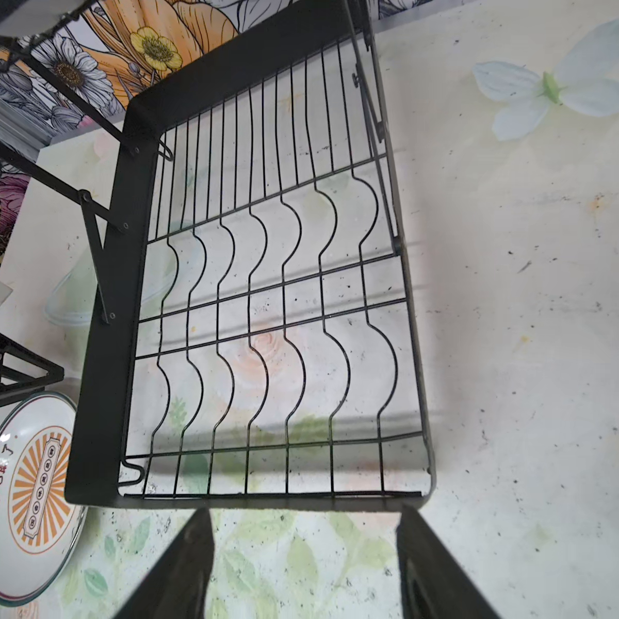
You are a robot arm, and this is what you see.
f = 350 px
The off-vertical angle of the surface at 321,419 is 88 degrees.
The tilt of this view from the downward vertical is 30 degrees.
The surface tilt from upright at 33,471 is 87 degrees.
